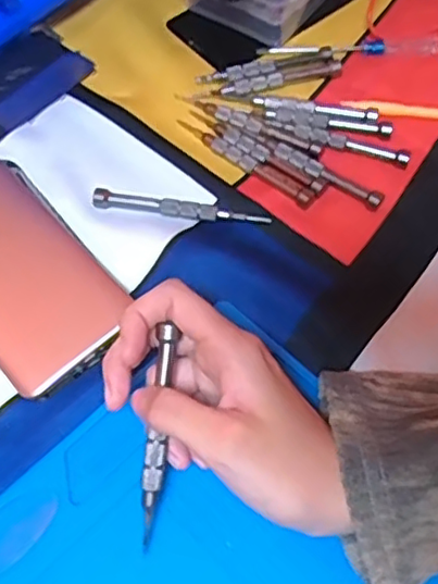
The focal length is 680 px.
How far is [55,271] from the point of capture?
0.380m

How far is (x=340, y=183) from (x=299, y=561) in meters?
0.219

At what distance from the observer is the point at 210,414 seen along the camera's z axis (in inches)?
10.64

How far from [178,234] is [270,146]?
85 millimetres

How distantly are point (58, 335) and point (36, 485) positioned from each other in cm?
7.7

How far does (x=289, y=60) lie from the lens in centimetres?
46.2

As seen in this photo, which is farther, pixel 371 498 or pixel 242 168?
pixel 242 168

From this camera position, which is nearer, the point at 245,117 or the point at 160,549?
the point at 160,549

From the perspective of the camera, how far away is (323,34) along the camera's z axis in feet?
2.022

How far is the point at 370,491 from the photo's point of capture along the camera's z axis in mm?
275

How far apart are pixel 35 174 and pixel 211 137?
0.110 meters

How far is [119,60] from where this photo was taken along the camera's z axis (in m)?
0.474

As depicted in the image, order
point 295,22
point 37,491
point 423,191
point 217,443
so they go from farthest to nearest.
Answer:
point 295,22, point 423,191, point 37,491, point 217,443

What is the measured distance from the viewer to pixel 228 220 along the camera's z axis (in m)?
0.401

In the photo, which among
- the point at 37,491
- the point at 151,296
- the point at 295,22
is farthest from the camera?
the point at 295,22

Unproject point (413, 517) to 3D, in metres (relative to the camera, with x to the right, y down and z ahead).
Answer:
(0.082, 0.095, 0.280)

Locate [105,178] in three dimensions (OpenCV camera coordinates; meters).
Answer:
(-0.068, -0.069, 0.421)

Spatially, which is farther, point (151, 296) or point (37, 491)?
point (37, 491)

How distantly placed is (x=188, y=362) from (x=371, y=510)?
102 millimetres

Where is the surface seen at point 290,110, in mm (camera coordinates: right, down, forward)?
(47, -117, 438)

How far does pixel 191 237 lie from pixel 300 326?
83 mm

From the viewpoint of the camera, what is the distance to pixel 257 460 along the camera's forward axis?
26.4 centimetres

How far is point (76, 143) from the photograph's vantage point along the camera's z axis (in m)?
0.438
